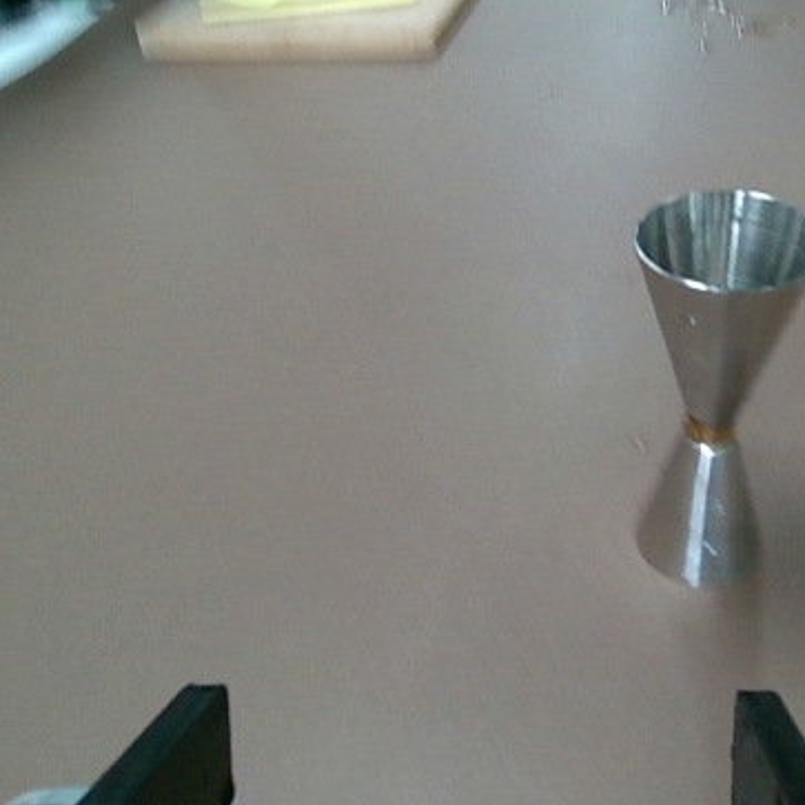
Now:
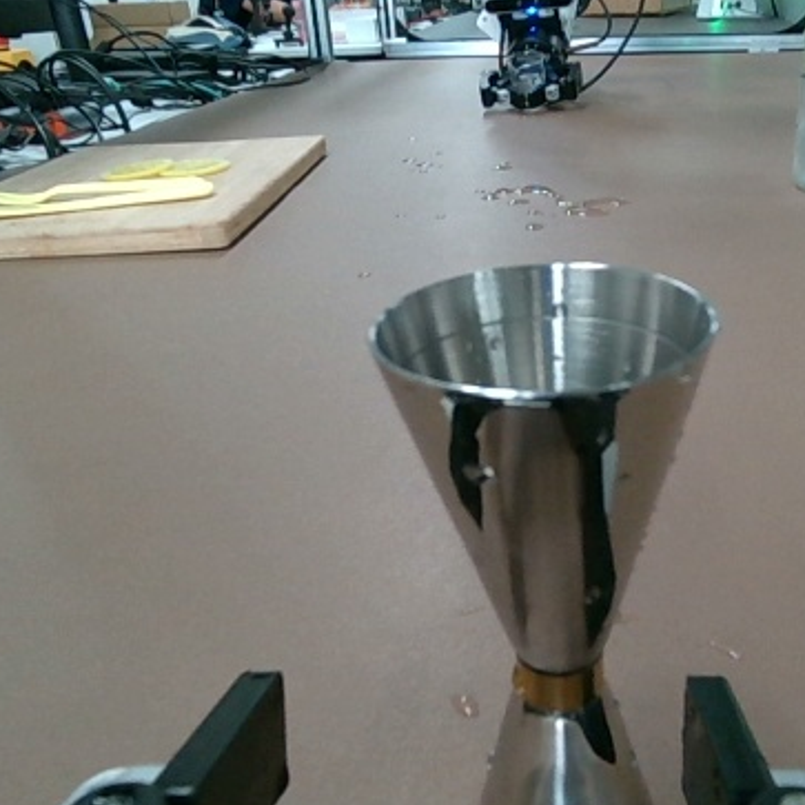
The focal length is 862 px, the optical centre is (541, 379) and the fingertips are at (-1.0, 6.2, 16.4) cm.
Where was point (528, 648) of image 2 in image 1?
[693, 407]
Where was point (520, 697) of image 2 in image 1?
[687, 432]
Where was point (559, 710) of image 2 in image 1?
[709, 445]
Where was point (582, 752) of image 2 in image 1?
[720, 471]
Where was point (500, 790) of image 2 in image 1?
[664, 487]
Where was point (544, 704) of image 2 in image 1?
[700, 439]
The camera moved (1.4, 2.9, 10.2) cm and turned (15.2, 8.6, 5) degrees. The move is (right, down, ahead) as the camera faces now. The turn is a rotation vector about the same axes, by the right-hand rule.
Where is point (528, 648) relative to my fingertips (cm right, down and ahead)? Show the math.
In image 1: (693, 407)
Lens distortion: too large to triangulate
Depth ≈ 13.6 cm
Right of the camera = (x - centre x) · depth / focal length = (528 - 541) · 13.6 / 862 = -0.2 cm
Down from the camera = (y - centre y) · depth / focal length = (648 - 379) · 13.6 / 862 = 4.2 cm
Offset = (right, down, depth) - fingertips = (-0.2, 4.2, 13.6) - (-1.0, 6.2, 16.4) = (0.8, -2.0, -2.8) cm
Between the fingers? no
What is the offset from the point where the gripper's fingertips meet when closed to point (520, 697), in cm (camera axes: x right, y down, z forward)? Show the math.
In image 1: (687, 432)
Lens distortion: too large to triangulate
Depth ≈ 14.9 cm
Right of the camera = (x - centre x) · depth / focal length = (520 - 541) · 14.9 / 862 = -0.4 cm
Down from the camera = (y - centre y) · depth / focal length = (697 - 379) · 14.9 / 862 = 5.5 cm
Offset = (right, down, depth) - fingertips = (-0.4, 5.5, 14.9) - (-1.0, 6.2, 16.4) = (0.6, -0.7, -1.5) cm
Between the fingers? yes
